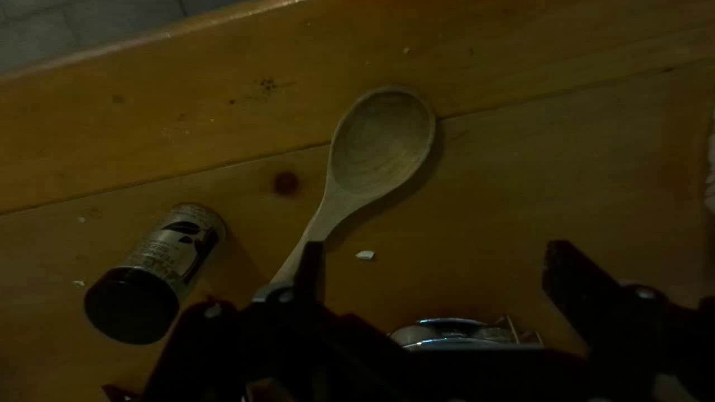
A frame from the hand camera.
wooden spoon pixel = (x=383, y=142)
